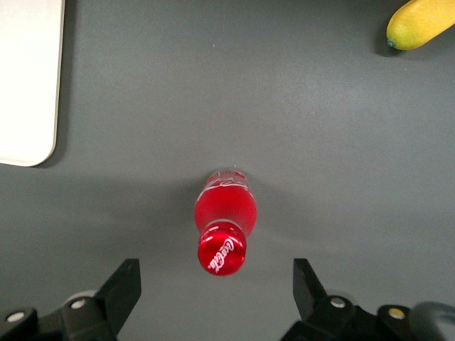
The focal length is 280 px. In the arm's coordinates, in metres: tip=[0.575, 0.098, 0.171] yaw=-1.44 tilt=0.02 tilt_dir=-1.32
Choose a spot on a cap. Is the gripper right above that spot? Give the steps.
Cap: at (222, 251)
Going straight down, the gripper lands at: (213, 264)
Gap right in the image ≈ 0.005 m
Gap up in the image ≈ 0.008 m
Image right, in the arm's axes = (cos(yaw), sin(yaw)) = (cos(-1.44), sin(-1.44)) = (0.130, -0.991)
Image up, in the arm's axes = (-sin(yaw), cos(yaw)) = (0.991, 0.130)
Move = gap right × image right + gap up × image up = 0.005 × (0.130, -0.991) + 0.008 × (0.991, 0.130) = (0.009, -0.004) m
Target = tip + move = (0.575, 0.098) + (0.009, -0.004) = (0.584, 0.094) m
Distance to move = √(0.009² + (-0.004)²) = 0.010 m
Lined up (within 0.02 m)? 0.010 < 0.02, so yes
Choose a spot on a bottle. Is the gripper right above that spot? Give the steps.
Bottle: at (225, 207)
Going straight down, the gripper lands at: (213, 264)
Gap right in the image ≈ 0.007 m
Gap up in the image ≈ 0.022 m
Image right, in the arm's axes = (cos(yaw), sin(yaw)) = (cos(-1.44), sin(-1.44)) = (0.130, -0.991)
Image up, in the arm's axes = (-sin(yaw), cos(yaw)) = (0.991, 0.130)
Move = gap right × image right + gap up × image up = 0.007 × (0.130, -0.991) + 0.022 × (0.991, 0.130) = (0.023, -0.004) m
Target = tip + move = (0.575, 0.098) + (0.023, -0.004) = (0.598, 0.094) m
Distance to move = √(0.023² + (-0.004)²) = 0.023 m
Lined up (within 0.02 m)? 0.023 ≥ 0.02, so no
